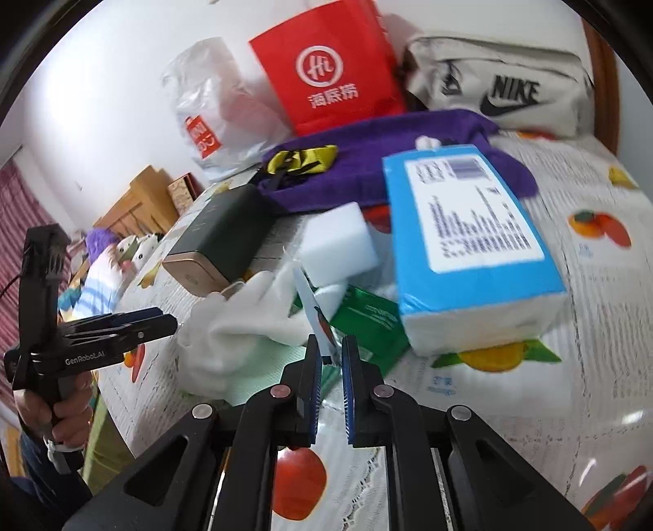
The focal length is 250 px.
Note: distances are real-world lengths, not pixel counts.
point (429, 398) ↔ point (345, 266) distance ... 10cm
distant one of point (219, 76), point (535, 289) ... Point (219, 76)
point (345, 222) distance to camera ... 17cm
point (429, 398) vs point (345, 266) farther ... Point (345, 266)
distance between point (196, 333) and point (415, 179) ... 19cm
